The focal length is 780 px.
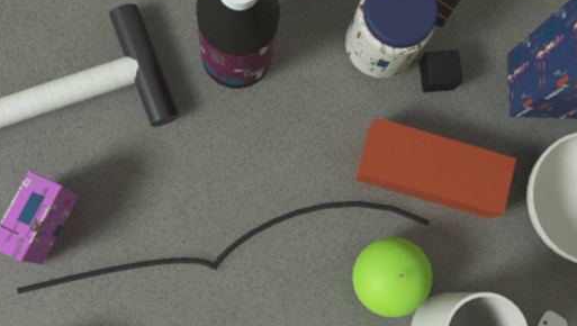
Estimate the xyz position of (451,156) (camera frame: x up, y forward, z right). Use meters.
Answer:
(0.006, 0.707, 0.149)

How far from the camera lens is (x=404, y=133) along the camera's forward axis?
708 mm

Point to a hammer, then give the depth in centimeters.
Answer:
(44, 98), 70.2 centimeters

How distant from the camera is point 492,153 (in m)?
0.711

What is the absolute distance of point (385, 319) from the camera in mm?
717

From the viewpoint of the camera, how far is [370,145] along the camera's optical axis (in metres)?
0.703

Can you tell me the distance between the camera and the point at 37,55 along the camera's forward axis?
0.733 metres

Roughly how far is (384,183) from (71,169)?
28.2 cm

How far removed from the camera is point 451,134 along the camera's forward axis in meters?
0.751

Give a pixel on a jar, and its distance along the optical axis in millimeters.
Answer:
(391, 25), 657 millimeters

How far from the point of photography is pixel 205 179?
0.726 metres

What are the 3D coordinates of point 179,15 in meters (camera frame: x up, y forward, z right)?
(0.139, 0.750, -0.102)

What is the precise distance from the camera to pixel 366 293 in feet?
2.200
